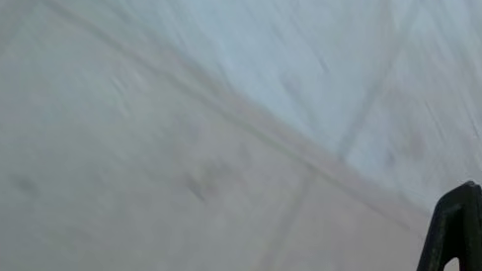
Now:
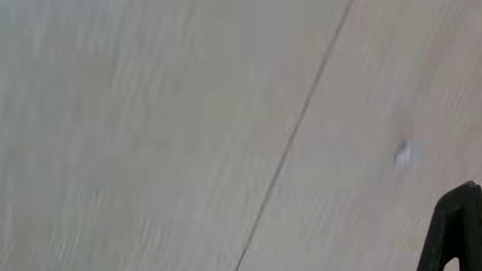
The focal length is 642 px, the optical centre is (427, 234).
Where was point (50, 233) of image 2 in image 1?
out of view
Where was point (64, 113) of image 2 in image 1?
out of view
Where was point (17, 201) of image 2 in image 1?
out of view
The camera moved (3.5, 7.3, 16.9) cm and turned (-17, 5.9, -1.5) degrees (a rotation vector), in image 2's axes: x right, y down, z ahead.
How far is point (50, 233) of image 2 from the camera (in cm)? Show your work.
Same point in image 1: out of view, so can't triangulate
Depth by eye ≈ 30.0 cm
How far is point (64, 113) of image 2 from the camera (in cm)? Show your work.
Same point in image 1: out of view, so can't triangulate
Depth by eye ≈ 29.6 cm
